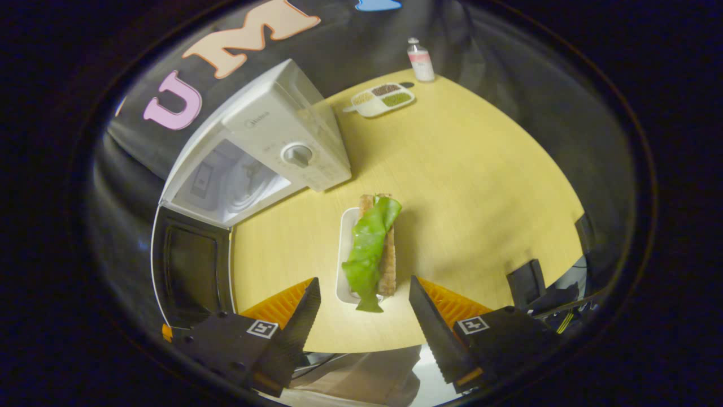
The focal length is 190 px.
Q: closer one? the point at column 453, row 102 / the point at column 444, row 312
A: The point at column 444, row 312.
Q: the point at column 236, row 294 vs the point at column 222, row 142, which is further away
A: The point at column 236, row 294.
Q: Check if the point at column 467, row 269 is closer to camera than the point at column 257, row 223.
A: Yes.
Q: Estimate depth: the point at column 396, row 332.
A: 8.8 inches.
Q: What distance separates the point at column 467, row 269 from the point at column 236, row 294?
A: 22.4 inches.
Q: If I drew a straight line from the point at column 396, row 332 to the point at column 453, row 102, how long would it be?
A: 22.0 inches.
